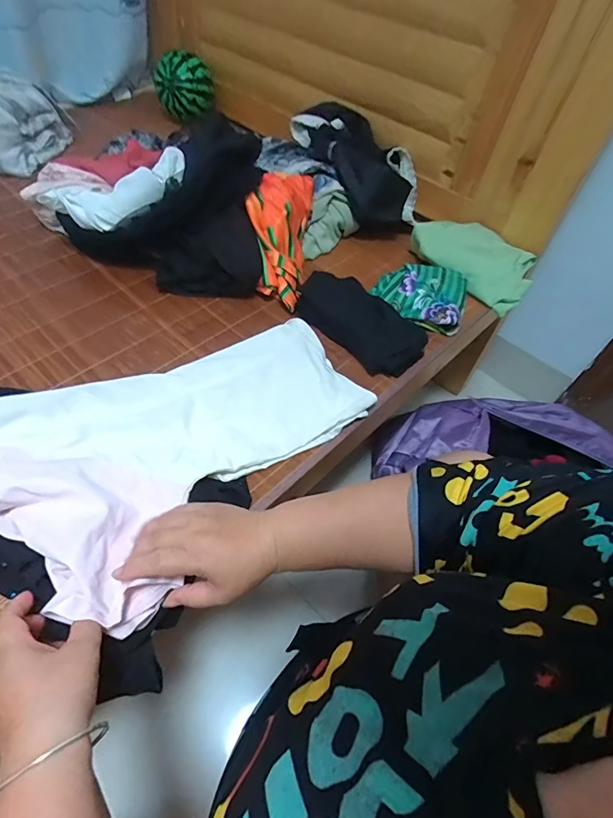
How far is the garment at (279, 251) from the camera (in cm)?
69.8
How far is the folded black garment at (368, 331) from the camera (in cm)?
61.5
